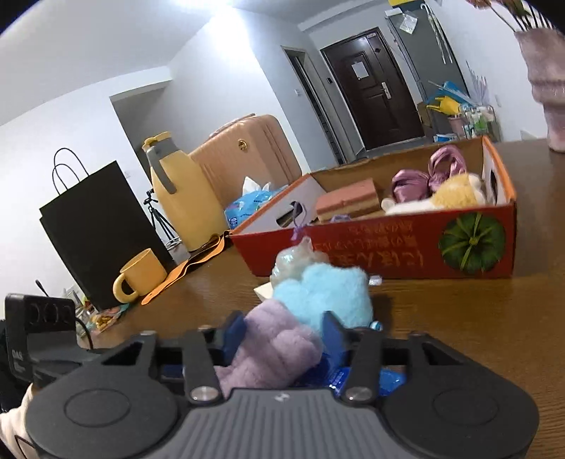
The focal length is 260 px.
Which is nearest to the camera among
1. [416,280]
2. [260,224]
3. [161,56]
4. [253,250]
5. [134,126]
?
[416,280]

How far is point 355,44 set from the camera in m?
3.34

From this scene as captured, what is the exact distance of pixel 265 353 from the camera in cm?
13.0

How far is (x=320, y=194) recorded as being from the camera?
47.9 centimetres

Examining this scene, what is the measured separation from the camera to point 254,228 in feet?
1.24

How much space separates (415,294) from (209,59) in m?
3.50

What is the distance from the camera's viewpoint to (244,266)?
1.392ft

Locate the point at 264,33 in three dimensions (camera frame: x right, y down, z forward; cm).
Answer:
(-24.8, -285.8, 248.7)

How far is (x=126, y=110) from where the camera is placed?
10.450 ft

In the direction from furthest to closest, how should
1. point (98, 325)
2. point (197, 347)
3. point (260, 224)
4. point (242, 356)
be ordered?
point (98, 325) → point (260, 224) → point (242, 356) → point (197, 347)

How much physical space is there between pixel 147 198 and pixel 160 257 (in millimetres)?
2412

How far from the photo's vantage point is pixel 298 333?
0.14 metres

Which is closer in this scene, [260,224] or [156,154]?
[260,224]

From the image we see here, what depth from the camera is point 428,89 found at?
81.75 inches

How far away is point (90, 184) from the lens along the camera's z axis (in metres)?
0.51

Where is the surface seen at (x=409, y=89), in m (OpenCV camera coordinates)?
(2.130, -2.809, 3.429)

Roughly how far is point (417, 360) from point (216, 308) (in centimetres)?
30.9

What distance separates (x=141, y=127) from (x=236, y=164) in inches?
167.89

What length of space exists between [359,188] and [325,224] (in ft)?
0.63

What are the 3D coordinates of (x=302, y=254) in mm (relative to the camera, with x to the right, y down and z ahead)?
(17, -1, 239)

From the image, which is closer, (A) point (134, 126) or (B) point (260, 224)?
(B) point (260, 224)

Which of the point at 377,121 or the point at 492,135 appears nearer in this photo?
the point at 492,135

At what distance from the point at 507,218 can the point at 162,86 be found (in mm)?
4172
